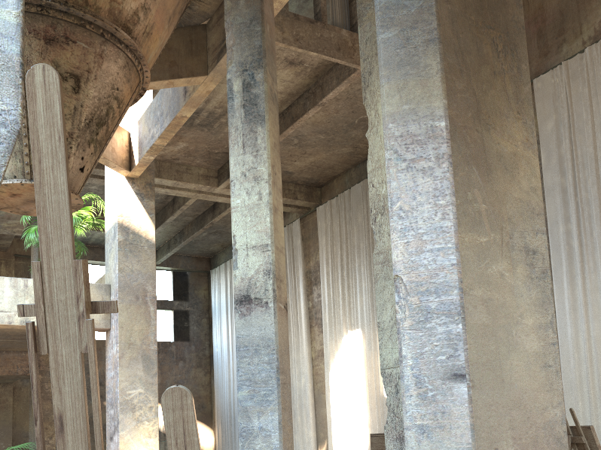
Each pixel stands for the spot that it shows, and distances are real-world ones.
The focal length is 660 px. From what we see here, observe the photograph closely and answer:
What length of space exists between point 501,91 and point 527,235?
1.05 metres

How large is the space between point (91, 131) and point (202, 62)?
2.60 meters

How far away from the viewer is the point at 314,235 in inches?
863

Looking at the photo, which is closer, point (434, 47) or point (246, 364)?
point (434, 47)

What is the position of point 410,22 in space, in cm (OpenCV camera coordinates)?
(56, -102, 361)

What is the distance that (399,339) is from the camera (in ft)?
10.4

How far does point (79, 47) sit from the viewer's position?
18.2 ft

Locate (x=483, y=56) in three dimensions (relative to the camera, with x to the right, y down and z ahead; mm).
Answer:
(1287, -1171, 4929)

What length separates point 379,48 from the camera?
11.9 feet

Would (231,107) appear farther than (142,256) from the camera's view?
No

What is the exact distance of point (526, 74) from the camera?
5135mm

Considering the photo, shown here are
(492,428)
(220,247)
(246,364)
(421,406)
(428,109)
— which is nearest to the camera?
(421,406)

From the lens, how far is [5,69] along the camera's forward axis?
291 centimetres

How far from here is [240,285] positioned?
4843 mm

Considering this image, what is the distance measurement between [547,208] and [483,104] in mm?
9740

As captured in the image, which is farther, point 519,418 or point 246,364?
point 246,364

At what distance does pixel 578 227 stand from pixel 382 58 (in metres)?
10.7

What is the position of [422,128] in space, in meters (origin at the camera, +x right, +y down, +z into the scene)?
(0.61, -0.47, 3.43)

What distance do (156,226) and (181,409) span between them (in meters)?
23.1

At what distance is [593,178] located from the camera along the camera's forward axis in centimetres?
1290

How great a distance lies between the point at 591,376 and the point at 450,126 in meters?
9.48

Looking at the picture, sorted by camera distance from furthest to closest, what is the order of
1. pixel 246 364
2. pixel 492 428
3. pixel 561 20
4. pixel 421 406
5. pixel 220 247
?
1. pixel 220 247
2. pixel 561 20
3. pixel 246 364
4. pixel 492 428
5. pixel 421 406

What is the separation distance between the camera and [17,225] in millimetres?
14103
